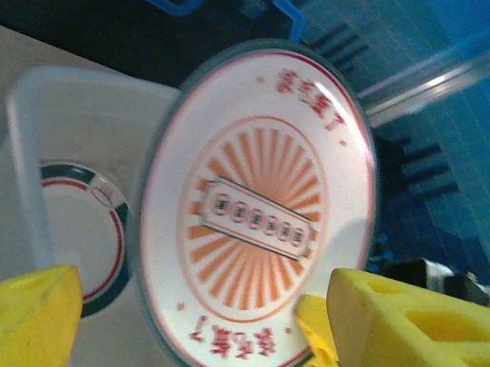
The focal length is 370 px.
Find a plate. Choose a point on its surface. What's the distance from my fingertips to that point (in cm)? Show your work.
Where the fingertips would meet: at (203, 287), depth ≈ 9.3 cm
Plate: at (87, 209), depth ≈ 45.2 cm
Forward = object depth − fingertip depth = 45.2 − 9.3 = 35.9 cm
Right of the fingertips ≈ -13.7 cm
Down from the fingertips ≈ 3.6 cm
Total distance = √(forward² + right² + down²) = √(35.9² + (-13.7)² + 3.6²) = 38.6 cm
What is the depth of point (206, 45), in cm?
59.5
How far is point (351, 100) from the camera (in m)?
0.229
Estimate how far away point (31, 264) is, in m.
0.232
